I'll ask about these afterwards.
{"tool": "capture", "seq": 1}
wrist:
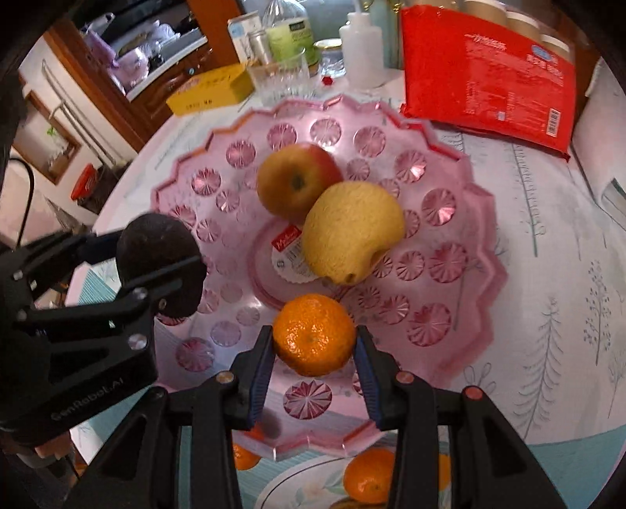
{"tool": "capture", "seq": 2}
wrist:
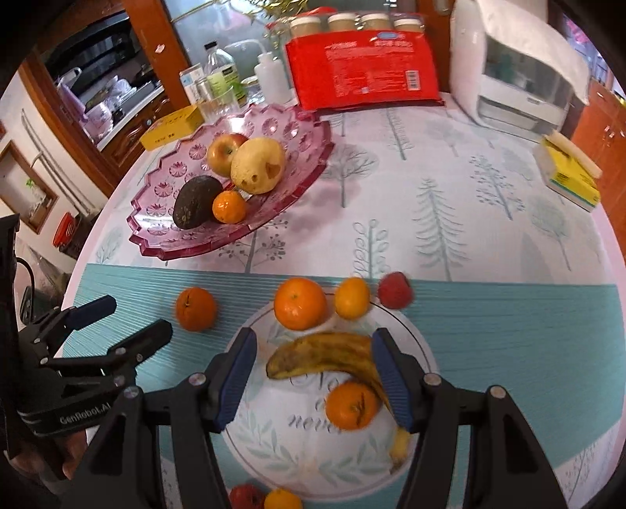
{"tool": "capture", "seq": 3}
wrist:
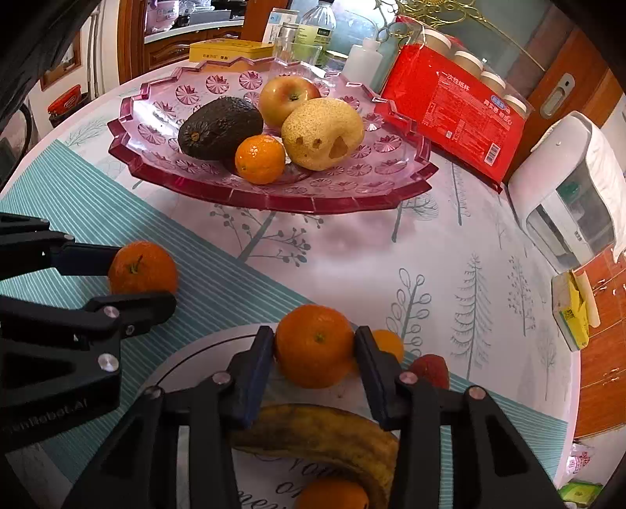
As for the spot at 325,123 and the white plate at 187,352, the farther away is the spot at 325,123.
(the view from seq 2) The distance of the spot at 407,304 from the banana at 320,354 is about 8.4 cm.
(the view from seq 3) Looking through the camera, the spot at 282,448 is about 9.1 cm away.
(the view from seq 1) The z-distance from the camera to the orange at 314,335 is 10.5 cm.
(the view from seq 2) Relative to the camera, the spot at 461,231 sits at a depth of 23.1 cm.
